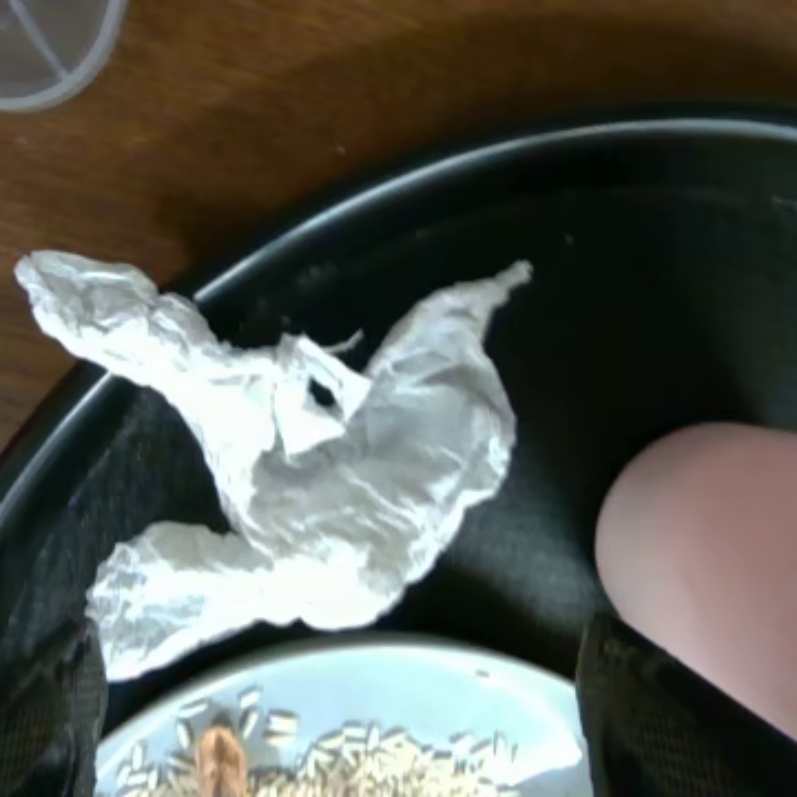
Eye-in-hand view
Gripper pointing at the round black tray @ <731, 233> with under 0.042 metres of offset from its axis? no
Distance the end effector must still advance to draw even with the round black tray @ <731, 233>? 100 millimetres
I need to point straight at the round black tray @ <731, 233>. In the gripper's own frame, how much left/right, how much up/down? right 92 millimetres / up 33 millimetres
